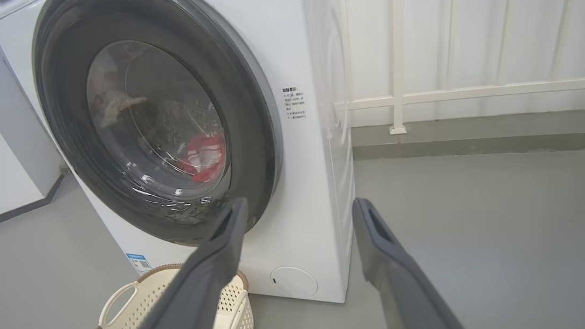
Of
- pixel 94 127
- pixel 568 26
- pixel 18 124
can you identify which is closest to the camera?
pixel 94 127

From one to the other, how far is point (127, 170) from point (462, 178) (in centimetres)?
99.7

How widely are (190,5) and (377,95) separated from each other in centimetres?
85.4

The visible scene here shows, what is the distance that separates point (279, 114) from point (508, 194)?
0.80 meters

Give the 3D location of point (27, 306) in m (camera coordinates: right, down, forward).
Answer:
(-0.772, 0.415, 0.716)

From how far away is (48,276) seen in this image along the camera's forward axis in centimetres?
82.4

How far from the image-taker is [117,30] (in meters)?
0.36

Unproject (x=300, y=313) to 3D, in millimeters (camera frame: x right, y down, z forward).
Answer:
(18, 322, 565)

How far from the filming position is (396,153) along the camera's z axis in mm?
1012

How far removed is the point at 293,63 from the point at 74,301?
0.88 meters

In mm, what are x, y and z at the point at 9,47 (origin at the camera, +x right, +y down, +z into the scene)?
(-493, -203, 422)

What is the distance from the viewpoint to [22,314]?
689 millimetres

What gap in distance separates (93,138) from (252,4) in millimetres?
415

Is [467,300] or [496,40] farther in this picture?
[496,40]

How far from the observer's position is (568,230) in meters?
0.61

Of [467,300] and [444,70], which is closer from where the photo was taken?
[467,300]

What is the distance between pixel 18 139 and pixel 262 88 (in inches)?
65.31

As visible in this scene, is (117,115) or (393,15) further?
(393,15)

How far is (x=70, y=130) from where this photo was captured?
477mm

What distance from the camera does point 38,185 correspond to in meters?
1.31

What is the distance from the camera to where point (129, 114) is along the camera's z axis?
0.52 m

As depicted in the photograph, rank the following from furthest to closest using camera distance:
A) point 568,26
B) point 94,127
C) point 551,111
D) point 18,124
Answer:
point 18,124 > point 551,111 > point 568,26 > point 94,127

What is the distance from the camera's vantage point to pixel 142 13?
0.33 m
